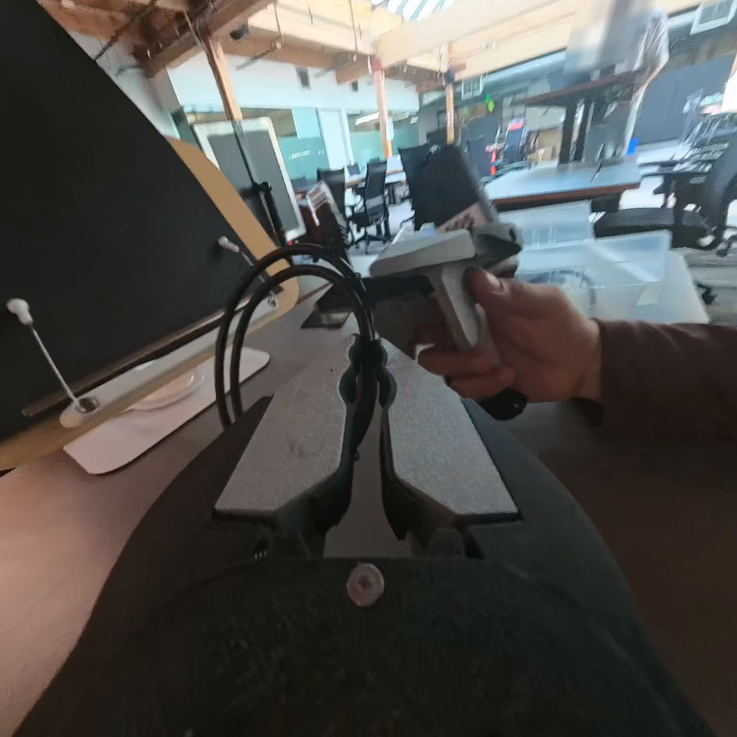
Tell me by how much the spot at pixel <308, 239> is farther from the camera than the spot at pixel <383, 521>. Tell me briefly. The spot at pixel <308, 239> is farther by 34.4 inches.
Tell me by how much the spot at pixel <600, 511> is farther from the camera than the spot at pixel <463, 499>. Tell me briefly. The spot at pixel <600, 511> is farther by 4.9 inches.
Tell me by how much the spot at pixel <283, 10> is farther from the camera than the spot at pixel <676, 184>. Tell me briefly. The spot at pixel <283, 10> is farther by 131.0 inches.
How far back from the lens is the spot at pixel <617, 199>? Tell me briefly. It's 53.2 inches away.
For the log: distance between the spot at pixel <283, 10> and the spot at pixel <463, 499>? Tell me briefly. Around 288.4 inches.
How distant is the spot at pixel <617, 199> from the spot at pixel <308, 239>? Tell me briefly. roughly 53.3 inches
